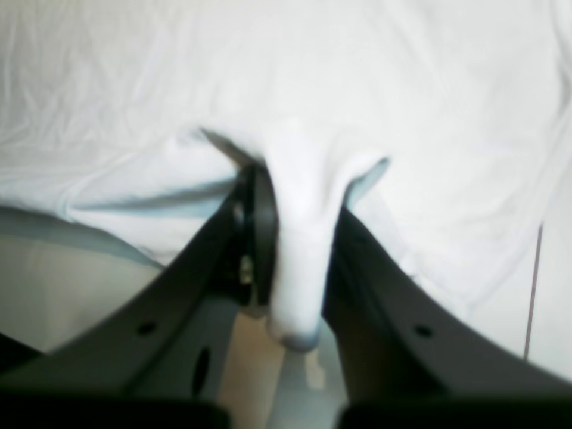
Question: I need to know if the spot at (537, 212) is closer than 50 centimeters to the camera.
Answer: Yes.

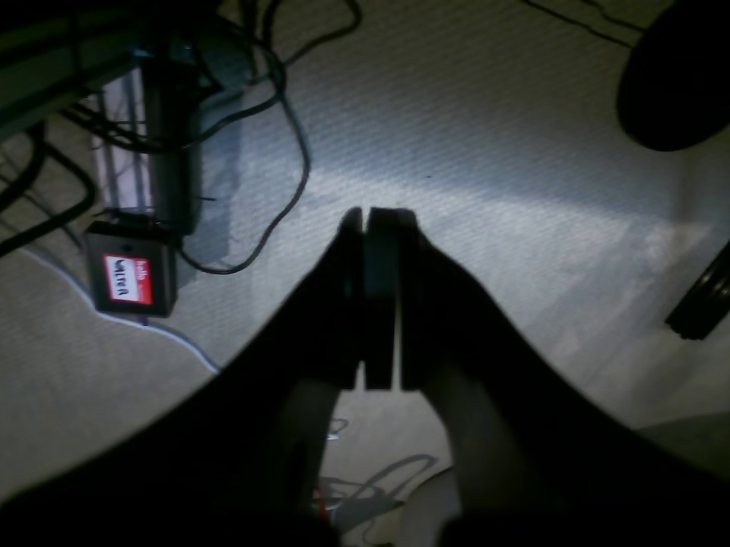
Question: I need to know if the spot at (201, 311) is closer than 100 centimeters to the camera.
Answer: Yes.

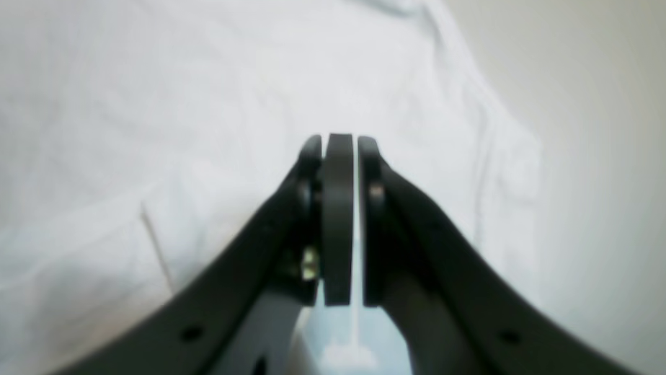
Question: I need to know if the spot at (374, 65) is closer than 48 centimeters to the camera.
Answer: Yes.

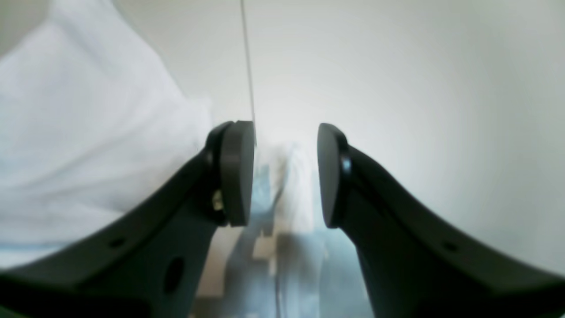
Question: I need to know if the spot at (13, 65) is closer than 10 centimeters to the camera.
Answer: No.

